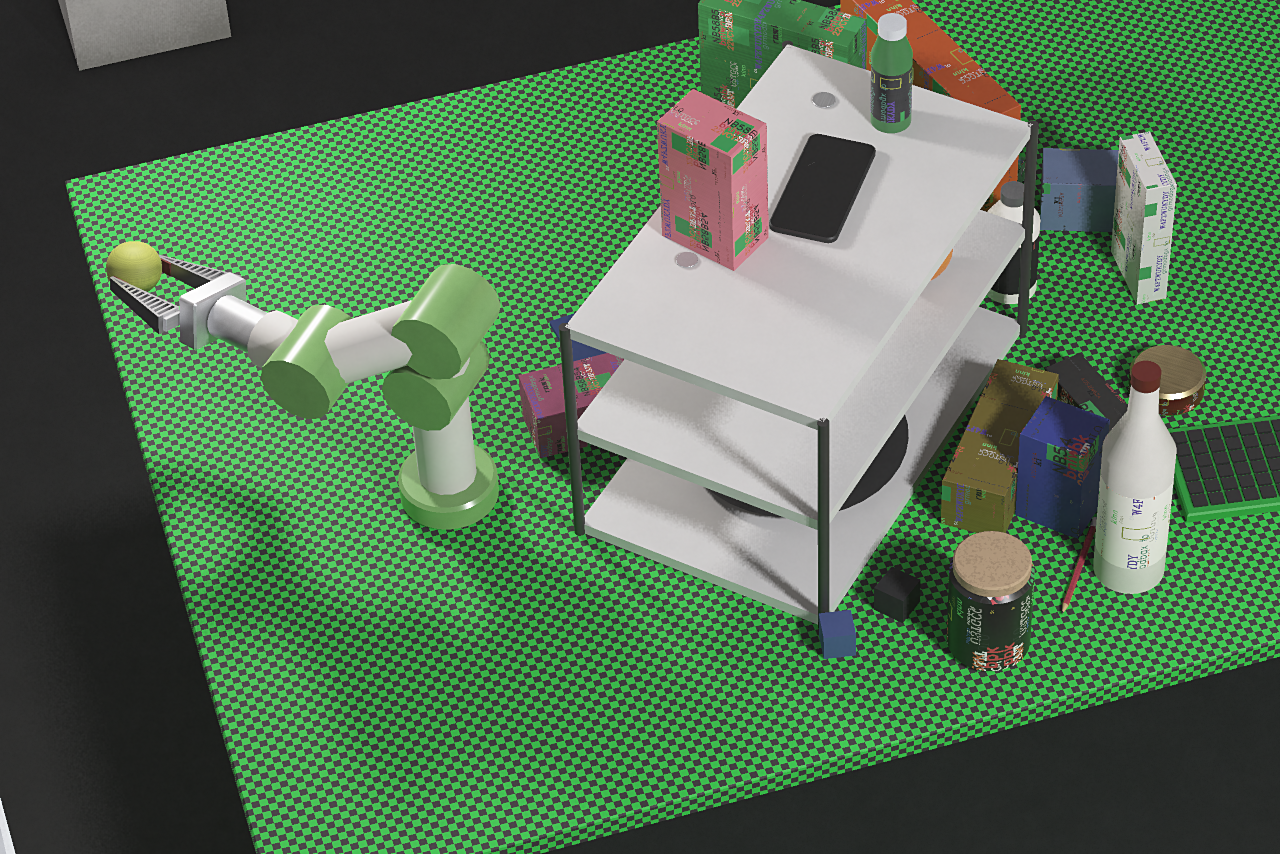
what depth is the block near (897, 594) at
~3.8 m
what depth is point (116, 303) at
~4.2 m
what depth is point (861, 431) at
~3.8 m
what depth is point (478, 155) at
~4.4 m
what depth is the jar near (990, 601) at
~3.7 m
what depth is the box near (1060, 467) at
~3.8 m
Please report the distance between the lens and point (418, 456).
~3.9 m
